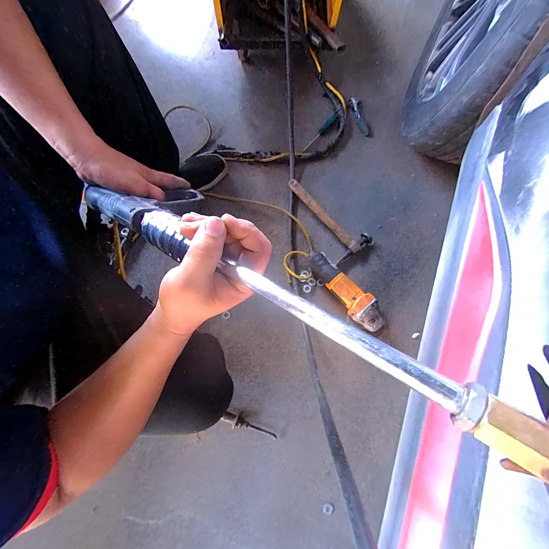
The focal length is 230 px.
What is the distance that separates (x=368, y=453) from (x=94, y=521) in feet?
2.304

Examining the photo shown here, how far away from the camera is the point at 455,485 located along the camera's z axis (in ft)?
0.666

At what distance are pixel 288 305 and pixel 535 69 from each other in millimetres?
407

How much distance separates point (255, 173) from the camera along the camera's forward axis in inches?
30.70

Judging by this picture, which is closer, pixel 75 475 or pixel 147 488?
pixel 75 475

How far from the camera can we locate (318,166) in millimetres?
785

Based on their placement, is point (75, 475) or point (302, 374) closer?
point (75, 475)

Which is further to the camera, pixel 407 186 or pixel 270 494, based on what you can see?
pixel 407 186

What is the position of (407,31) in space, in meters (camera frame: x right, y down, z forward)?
(0.494, -0.903, 0.855)

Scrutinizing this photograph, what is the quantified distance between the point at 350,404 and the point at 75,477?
0.587 metres

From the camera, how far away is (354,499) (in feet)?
0.702

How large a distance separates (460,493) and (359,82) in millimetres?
1171

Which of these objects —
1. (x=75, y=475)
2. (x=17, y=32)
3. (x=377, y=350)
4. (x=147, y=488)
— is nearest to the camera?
(x=377, y=350)

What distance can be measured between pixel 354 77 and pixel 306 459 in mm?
1307

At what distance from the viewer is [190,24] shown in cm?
126.5

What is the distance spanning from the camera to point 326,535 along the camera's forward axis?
0.554 meters

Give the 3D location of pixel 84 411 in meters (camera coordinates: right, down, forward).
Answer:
(-0.193, 0.139, 0.234)

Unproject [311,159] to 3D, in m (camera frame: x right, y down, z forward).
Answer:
(0.125, -0.392, 0.786)

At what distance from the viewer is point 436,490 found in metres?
0.215

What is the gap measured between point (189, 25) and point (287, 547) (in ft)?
7.258

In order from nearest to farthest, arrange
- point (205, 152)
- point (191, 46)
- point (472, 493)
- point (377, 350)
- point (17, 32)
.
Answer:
point (377, 350)
point (472, 493)
point (17, 32)
point (205, 152)
point (191, 46)

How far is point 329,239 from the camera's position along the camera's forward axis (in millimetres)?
732

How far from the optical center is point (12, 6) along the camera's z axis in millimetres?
252
